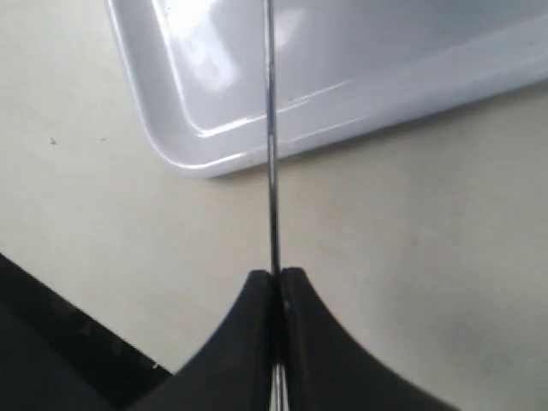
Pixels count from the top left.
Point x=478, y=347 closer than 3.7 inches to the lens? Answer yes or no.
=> no
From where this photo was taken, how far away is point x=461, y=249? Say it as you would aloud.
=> six inches
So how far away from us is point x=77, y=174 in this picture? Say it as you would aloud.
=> nine inches
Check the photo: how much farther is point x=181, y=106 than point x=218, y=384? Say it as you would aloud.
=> five inches
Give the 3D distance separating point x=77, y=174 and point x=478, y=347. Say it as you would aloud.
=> eight inches
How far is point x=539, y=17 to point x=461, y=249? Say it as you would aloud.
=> three inches
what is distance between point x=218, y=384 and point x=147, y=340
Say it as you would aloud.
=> seven inches
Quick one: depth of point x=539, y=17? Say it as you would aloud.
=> five inches
